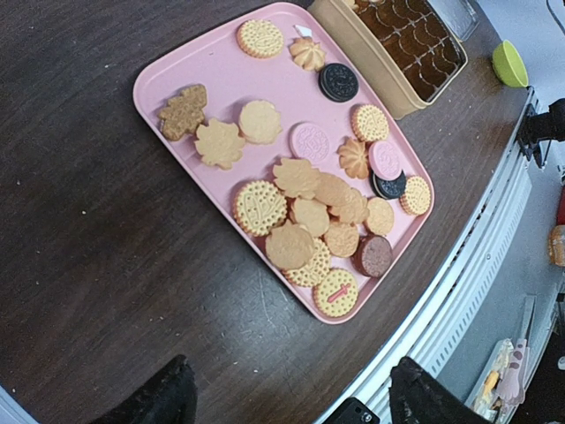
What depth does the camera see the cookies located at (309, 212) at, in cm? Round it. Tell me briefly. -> Depth: 26 centimeters.
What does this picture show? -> It shows a pink tray of assorted cookies on a dark wooden surface, seen from above at a tilt.
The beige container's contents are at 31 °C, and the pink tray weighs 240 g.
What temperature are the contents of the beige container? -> The contents of the beige container are at 31 °C.
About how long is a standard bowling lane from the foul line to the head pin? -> About 18 metres (60 feet).
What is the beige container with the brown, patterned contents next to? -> It is next to the pink tray.
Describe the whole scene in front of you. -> A pink tray with rounded corners sits on a dark wood-grain surface, holding round, leaf-shaped and tree-shaped cookies in tan, brown, pink and black. A beige container with brown, patterned contents and a small yellow-green bowl are near the top right. Beyond the edge of the surface there is a pale metallic-looking rail and a grey area with a few other items, and dark parts of your gripper show at the bottom.
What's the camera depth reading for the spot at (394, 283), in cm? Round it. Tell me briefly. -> 33 centimeters or so.
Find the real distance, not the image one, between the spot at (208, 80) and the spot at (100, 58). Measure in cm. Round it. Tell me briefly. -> roughly 11 centimeters
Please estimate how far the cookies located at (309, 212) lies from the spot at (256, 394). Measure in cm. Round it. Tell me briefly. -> Roughly 18 centimeters.
